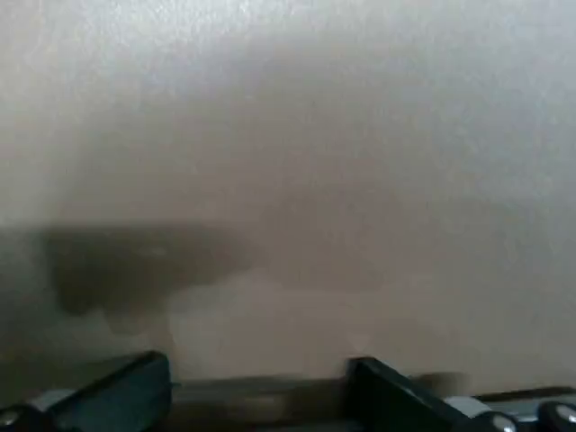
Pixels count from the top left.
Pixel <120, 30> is 0 mm above the tabletop.
